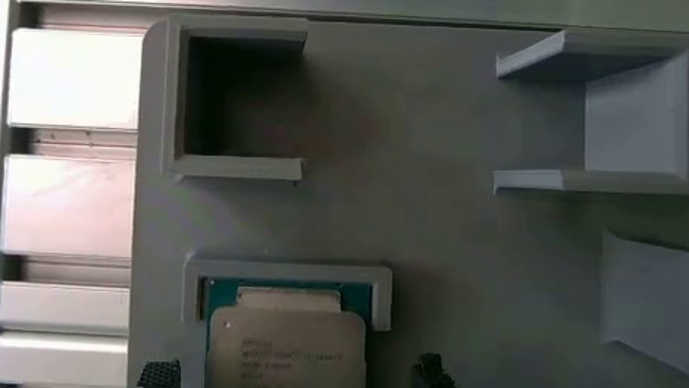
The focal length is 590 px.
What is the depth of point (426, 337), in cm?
17.2
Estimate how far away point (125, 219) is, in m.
0.181
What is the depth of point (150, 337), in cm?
17.2
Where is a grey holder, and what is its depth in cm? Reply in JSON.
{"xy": [610, 102], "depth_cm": 16.3}
